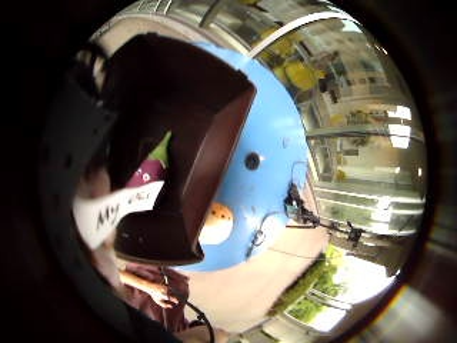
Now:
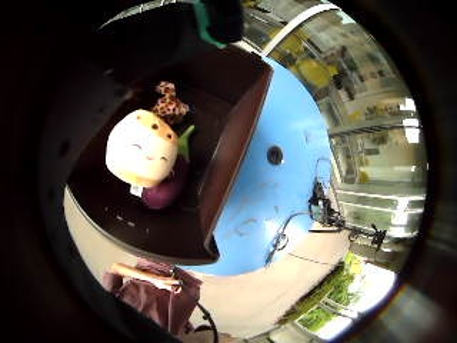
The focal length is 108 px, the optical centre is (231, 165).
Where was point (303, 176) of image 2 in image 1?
[279, 178]
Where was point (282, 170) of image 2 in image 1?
[258, 174]
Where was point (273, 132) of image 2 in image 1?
[251, 136]
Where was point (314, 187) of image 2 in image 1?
[290, 189]
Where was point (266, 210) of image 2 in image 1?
[243, 211]
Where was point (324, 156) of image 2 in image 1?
[301, 159]
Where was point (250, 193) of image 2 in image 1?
[227, 196]
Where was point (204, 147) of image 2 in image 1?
[183, 155]
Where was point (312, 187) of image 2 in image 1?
[287, 189]
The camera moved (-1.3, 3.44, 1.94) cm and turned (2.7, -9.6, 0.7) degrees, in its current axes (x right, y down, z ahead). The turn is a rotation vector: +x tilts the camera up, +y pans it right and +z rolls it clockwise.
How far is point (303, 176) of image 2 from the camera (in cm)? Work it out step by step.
In image 1: (279, 178)
Lens distortion: too large to triangulate
Estimated depth ≈ 45.7 cm
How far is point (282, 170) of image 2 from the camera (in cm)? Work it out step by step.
In image 1: (258, 174)
Lens distortion: small
Without the rotation = (258, 174) rotated by (-2.7, 9.6, -0.7) degrees = (279, 179)
Parallax in y = 179 − 170 = 9 px, too small to triangulate
Estimated depth ≈ 40.5 cm
